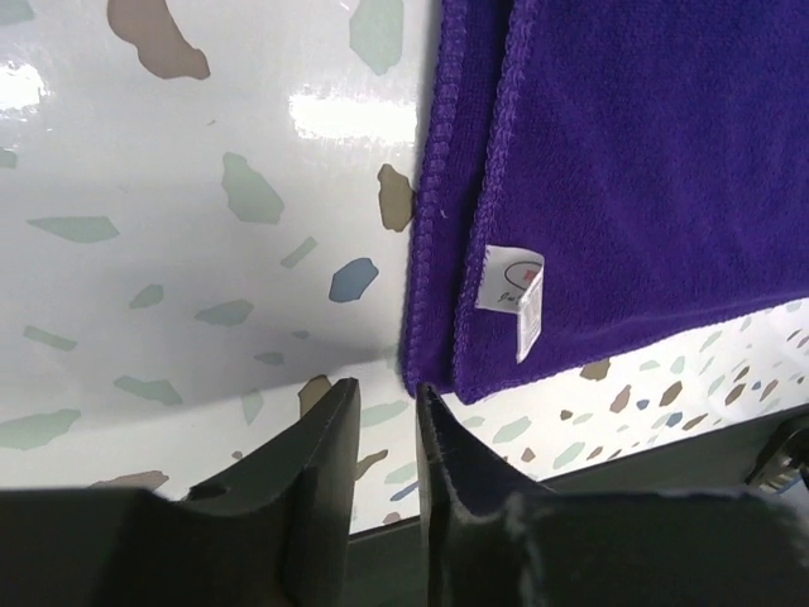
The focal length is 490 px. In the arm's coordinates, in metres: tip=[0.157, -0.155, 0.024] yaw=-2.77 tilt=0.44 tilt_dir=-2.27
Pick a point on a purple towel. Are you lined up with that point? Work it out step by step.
Purple towel: at (613, 138)
Going straight down, the gripper lands at: (369, 357)
Gap right in the picture ≈ 0.075 m
Gap up in the picture ≈ 0.064 m
Picture right, in the arm's axes = (cos(yaw), sin(yaw)) = (cos(-2.77), sin(-2.77)) = (-0.932, -0.363)
Picture up, in the arm's axes = (-sin(yaw), cos(yaw)) = (0.363, -0.932)
Move = gap right × picture right + gap up × picture up = 0.075 × (-0.932, -0.363) + 0.064 × (0.363, -0.932) = (-0.047, -0.087) m
New position = tip + move = (0.157, -0.155) + (-0.047, -0.087) = (0.110, -0.242) m
Length of the move = √((-0.047)² + (-0.087)²) = 0.099 m
Lined up (within 0.02 m)? 0.099 ≥ 0.02, so no
